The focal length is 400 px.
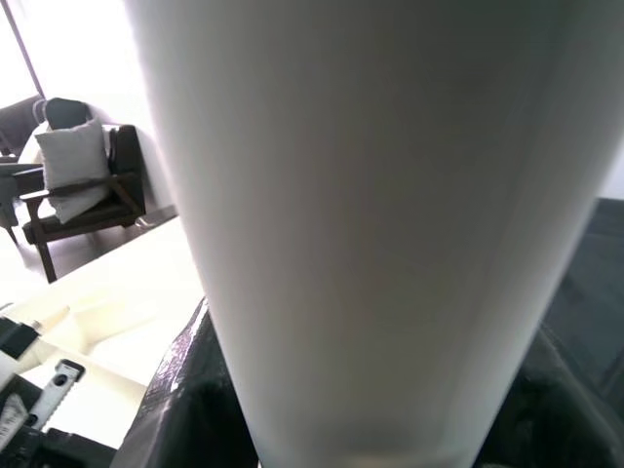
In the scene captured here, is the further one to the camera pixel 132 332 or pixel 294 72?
pixel 132 332

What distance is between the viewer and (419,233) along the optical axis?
0.144 feet

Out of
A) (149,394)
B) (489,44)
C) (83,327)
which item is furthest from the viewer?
(83,327)

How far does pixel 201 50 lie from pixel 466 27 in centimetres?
2.4

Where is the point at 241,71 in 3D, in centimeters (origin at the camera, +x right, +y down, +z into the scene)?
(-0.7, -1.5, 3.8)

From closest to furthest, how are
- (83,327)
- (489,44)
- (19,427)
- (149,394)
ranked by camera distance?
(489,44) → (149,394) → (19,427) → (83,327)

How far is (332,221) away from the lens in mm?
43

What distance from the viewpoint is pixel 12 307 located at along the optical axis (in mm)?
369

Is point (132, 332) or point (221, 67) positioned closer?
point (221, 67)

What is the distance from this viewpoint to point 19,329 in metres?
0.157

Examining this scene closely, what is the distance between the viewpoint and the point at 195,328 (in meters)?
0.070

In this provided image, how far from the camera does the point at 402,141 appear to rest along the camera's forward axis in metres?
0.039

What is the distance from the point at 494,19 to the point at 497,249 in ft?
0.081

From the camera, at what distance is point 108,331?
1.302 ft

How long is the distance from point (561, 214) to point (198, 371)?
5.6 cm

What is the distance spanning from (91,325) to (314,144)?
425mm

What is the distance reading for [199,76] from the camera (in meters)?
0.039

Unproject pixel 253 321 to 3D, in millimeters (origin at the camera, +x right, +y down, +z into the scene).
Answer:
(-8, 13, 54)

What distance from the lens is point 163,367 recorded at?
0.211 ft

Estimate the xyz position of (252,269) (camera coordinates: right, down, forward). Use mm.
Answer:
(-7, 5, 49)
